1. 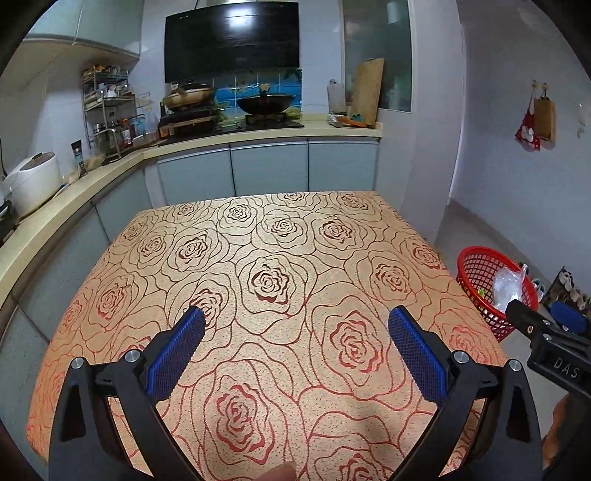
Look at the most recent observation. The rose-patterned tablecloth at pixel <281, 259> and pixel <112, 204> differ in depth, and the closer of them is the rose-patterned tablecloth at pixel <281, 259>.
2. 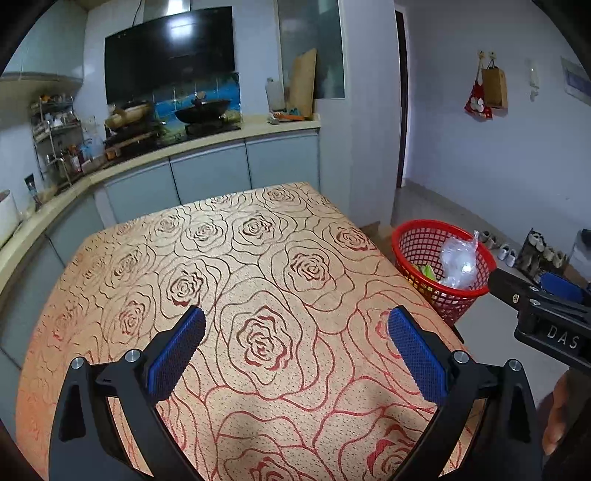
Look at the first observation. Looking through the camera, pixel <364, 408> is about 16.2 cm away.
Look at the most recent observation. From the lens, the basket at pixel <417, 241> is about 41.6 cm away.
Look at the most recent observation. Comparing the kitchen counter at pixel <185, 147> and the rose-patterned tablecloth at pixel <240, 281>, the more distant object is the kitchen counter.
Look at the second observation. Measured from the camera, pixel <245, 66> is 114.4 cm away.
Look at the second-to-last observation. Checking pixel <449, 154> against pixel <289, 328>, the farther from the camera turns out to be pixel <449, 154>.
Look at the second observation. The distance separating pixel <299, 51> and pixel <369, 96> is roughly 60.5 cm.
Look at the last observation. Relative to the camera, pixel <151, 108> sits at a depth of 88.3 cm.
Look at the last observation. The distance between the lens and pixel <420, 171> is 203.0 cm.
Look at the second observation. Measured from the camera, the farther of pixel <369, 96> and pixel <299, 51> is pixel <299, 51>.
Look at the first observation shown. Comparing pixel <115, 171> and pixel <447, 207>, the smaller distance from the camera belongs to pixel <115, 171>.
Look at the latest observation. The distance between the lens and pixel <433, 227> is 40.1 cm.
